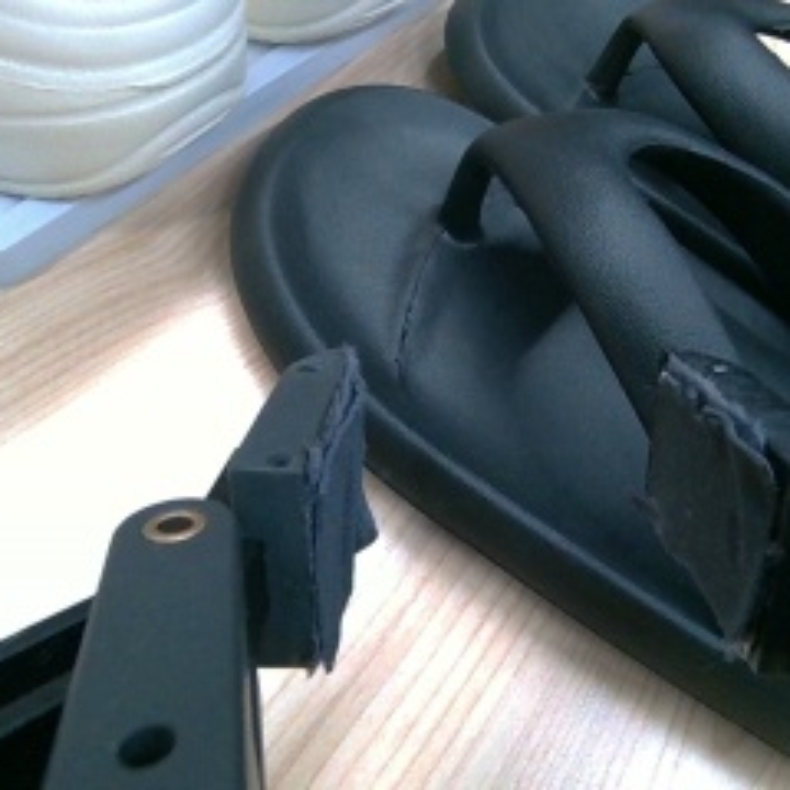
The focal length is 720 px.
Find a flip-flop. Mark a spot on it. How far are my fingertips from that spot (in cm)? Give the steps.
Where the fingertips would meet: pixel (501, 407), depth ≈ 11.2 cm
Flip-flop: pixel (511, 291), depth ≈ 19.7 cm
Ahead = object depth − fingertip depth = 19.7 − 11.2 = 8.5 cm
Right of the fingertips ≈ 1.0 cm
Down from the fingertips ≈ -3.0 cm
Distance = √(ahead² + right² + down²) = √(8.5² + 1.0² + (-3.0)²) = 9.1 cm
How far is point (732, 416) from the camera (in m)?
0.085
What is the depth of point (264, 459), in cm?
7.6
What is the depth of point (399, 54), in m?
0.251
